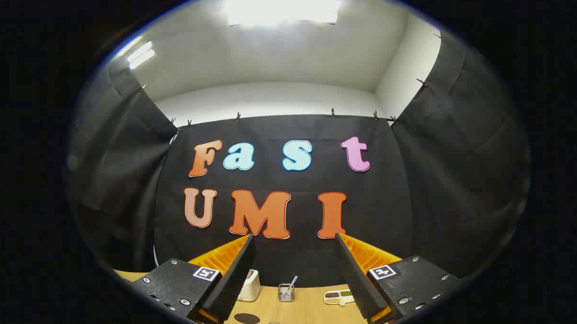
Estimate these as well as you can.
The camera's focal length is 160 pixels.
Taking 900 mm as the threshold, is the surface at (260, 59) beyond it from the camera?
=> yes
whats closer to the camera the surface at (180, 118) or the surface at (185, 222)
=> surface at (185, 222)
Which of the surface at (357, 102) and the surface at (182, 231) is the camera farther from?
=> surface at (357, 102)
Is the surface at (202, 175) nearer to the camera than the surface at (300, 232), or the other way round?
=> surface at (300, 232)
